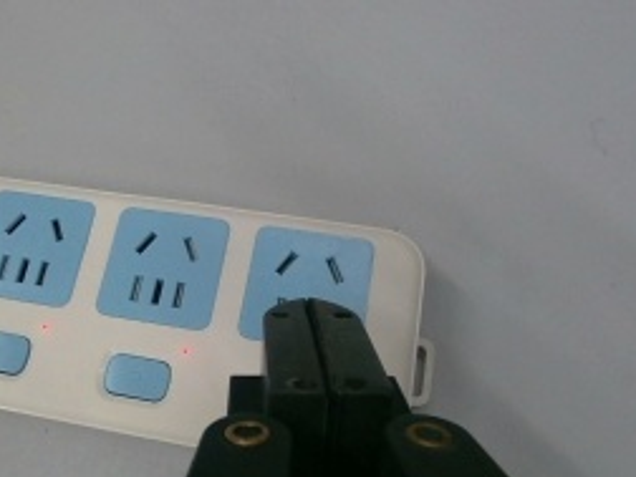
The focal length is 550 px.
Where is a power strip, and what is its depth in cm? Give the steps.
Position in the image: (61, 304)
Opposite edges: (126, 433), (158, 201)
Size in the image = √((158 − 126)² + (433 − 201)²) = 234 px
Physical size ≈ 6.8 cm
Depth = focal length × physical size / size in the image = 550 × 6.8 / 234 = 16.0 cm
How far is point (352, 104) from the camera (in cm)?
20.1
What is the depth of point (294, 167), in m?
0.197
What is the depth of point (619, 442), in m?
0.162
